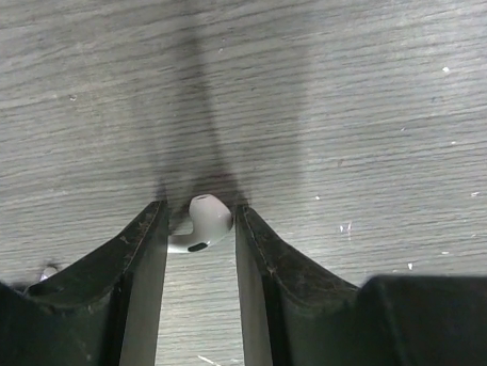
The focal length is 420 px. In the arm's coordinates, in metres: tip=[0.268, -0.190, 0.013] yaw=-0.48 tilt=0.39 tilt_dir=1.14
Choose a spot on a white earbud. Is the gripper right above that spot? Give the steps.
White earbud: pixel (211, 216)
Spot straight below the gripper: (199, 211)
Offset right in the picture ≈ 0.004 m
Offset up in the picture ≈ 0.000 m
Picture right, in the arm's axes = (cos(yaw), sin(yaw)) = (cos(-0.48), sin(-0.48)) = (0.887, -0.462)
Picture up, in the arm's axes = (-sin(yaw), cos(yaw)) = (0.462, 0.887)
Move = offset right * picture right + offset up * picture up = 0.004 * (0.887, -0.462) + 0.000 * (0.462, 0.887) = (0.004, -0.002) m
Goal = tip + move = (0.268, -0.190) + (0.004, -0.002) = (0.272, -0.192) m
Distance to move = sqrt(0.004^2 + (-0.002)^2) = 0.004 m
Lined up (within 0.02 m)? 0.004 < 0.02, so yes
